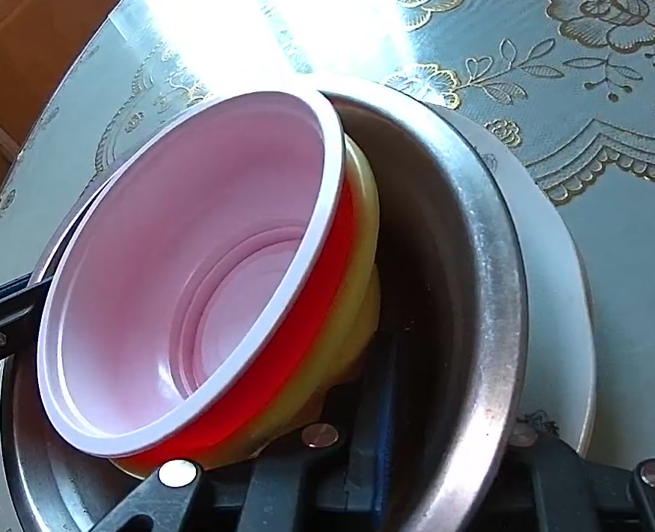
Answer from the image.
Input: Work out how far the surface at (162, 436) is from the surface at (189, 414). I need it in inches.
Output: 0.4 inches
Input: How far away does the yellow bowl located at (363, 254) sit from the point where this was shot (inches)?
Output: 3.9 inches
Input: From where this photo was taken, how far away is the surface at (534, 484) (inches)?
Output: 2.6 inches
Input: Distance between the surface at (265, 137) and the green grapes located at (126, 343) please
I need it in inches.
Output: not found
